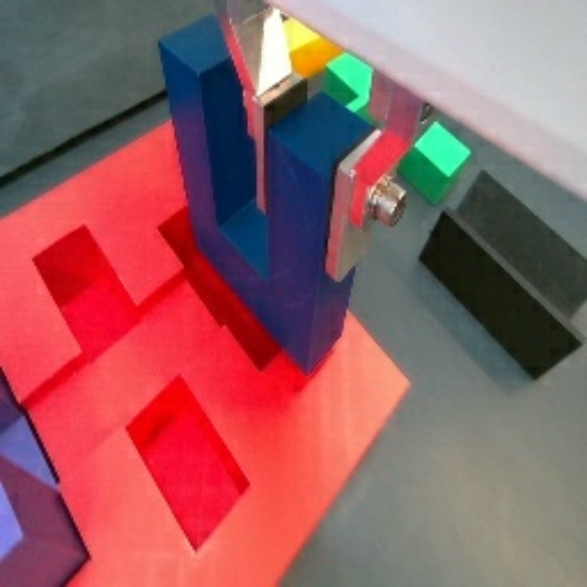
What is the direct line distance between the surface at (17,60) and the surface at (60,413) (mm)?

244

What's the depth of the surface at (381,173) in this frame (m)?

0.109

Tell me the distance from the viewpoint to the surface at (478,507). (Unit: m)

0.239

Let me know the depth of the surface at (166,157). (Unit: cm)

26.5

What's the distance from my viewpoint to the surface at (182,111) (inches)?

6.8

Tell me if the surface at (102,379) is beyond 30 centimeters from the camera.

No

